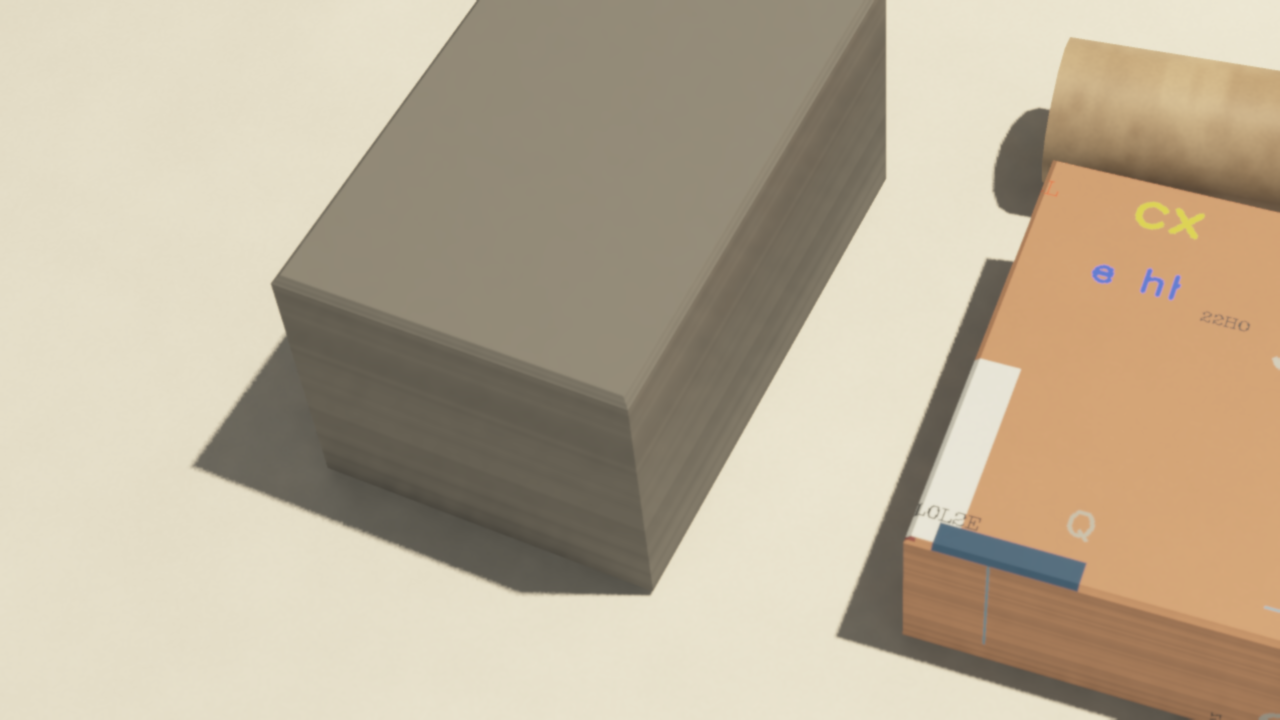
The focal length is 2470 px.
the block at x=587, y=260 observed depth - 356 mm
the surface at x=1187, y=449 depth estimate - 355 mm
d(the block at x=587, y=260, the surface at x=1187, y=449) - 90 mm
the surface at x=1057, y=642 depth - 355 mm
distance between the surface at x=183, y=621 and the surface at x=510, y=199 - 84 mm
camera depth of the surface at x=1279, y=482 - 350 mm
